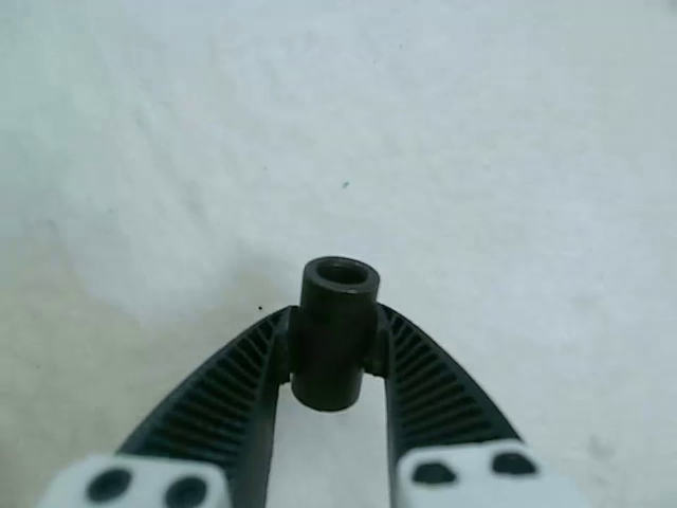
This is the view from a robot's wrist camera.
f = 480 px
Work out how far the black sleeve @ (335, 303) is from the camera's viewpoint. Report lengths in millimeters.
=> ~112 millimeters
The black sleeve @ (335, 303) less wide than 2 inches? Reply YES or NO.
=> YES
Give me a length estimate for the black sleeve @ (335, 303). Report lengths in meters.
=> ~0.041 meters
